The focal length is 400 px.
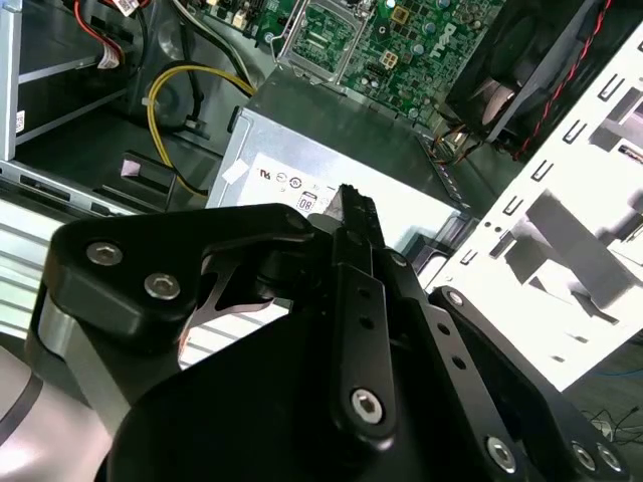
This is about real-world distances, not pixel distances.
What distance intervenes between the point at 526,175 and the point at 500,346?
12.8 cm

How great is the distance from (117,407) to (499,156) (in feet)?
0.810

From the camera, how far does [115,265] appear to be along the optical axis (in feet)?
0.240

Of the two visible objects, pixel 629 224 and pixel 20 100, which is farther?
pixel 629 224

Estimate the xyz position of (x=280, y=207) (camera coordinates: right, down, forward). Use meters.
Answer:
(-0.012, -0.009, 0.119)

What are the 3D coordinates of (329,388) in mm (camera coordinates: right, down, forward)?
(1, 24, 64)

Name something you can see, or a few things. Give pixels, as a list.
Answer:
- fan [532, 60]

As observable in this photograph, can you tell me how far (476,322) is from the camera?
10.7 cm

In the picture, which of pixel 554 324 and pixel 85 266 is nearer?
pixel 85 266

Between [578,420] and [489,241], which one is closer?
[578,420]

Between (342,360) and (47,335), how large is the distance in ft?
0.190

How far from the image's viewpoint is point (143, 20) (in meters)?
0.305

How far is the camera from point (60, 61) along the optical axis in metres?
0.236

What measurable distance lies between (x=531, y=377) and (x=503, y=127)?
0.479 feet

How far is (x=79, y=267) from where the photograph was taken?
0.228 feet

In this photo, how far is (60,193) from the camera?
21.8cm

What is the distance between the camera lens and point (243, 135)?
8.14 inches

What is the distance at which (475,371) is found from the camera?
80 mm
